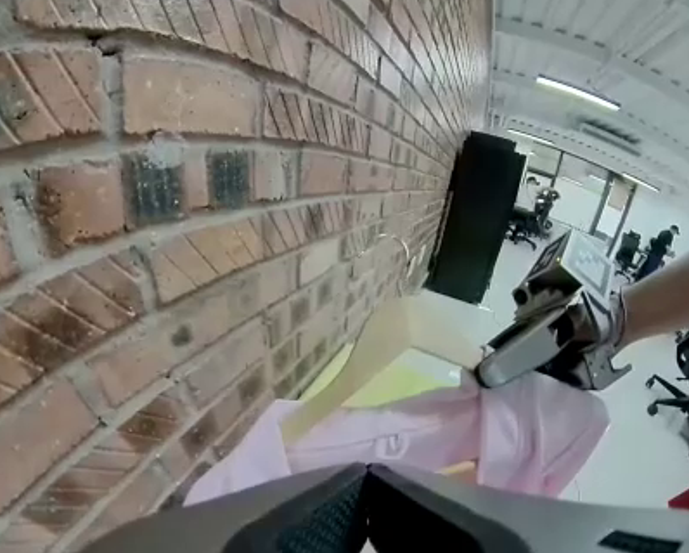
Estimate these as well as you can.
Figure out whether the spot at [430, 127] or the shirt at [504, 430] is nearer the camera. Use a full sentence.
Looking at the shirt at [504, 430] and the spot at [430, 127], the camera sits closer to the shirt at [504, 430].
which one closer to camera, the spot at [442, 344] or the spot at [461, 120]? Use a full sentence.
Between the spot at [442, 344] and the spot at [461, 120], the one more in the foreground is the spot at [442, 344].
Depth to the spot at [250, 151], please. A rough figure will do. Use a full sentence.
From the lens, the spot at [250, 151] is about 0.23 metres away.
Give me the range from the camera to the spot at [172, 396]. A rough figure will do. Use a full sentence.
The spot at [172, 396] lies at roughly 0.20 metres from the camera.
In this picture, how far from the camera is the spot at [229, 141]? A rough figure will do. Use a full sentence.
The estimated depth of the spot at [229, 141] from the camera is 0.21 metres.
